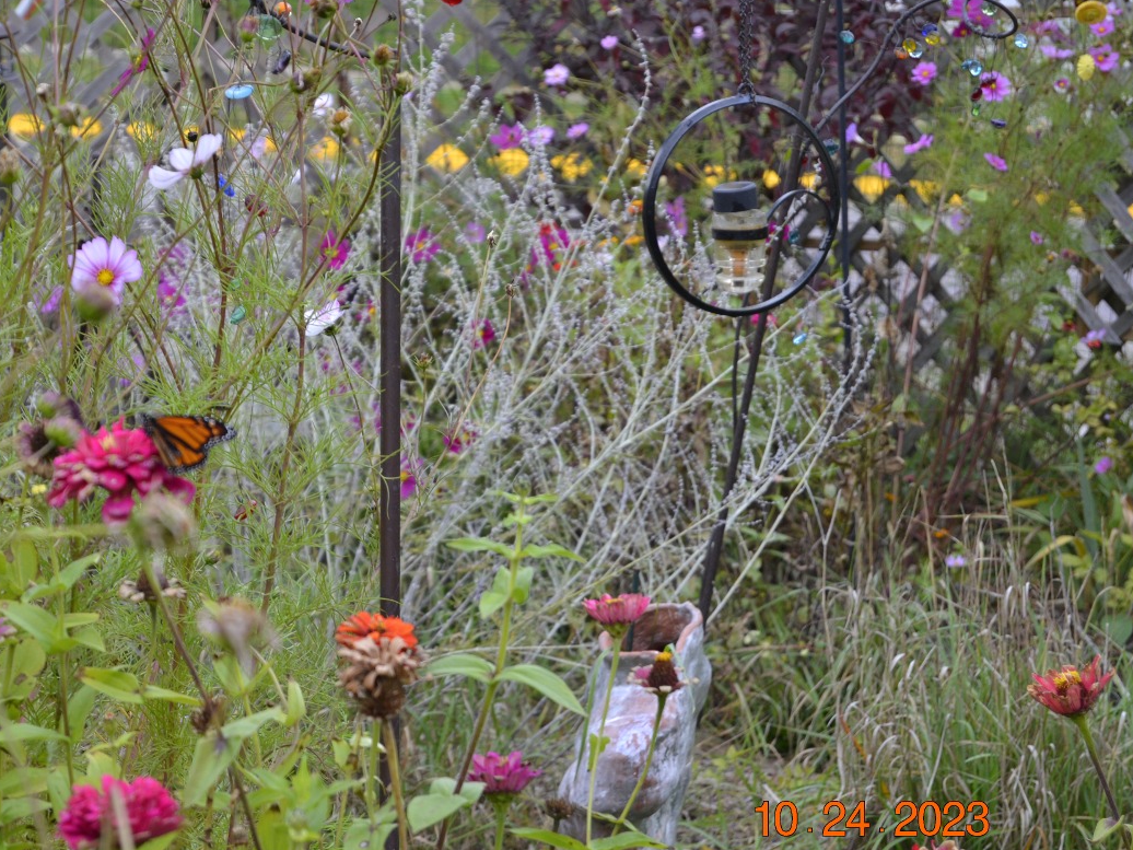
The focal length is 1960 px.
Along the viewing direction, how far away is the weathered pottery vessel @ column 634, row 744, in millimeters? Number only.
1670
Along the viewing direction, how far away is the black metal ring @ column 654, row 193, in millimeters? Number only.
1544
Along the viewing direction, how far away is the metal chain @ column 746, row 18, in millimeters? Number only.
1736
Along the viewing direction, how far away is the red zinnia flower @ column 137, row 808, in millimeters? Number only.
1075
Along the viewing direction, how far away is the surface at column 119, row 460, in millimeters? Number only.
1086
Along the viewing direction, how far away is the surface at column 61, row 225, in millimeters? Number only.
1476
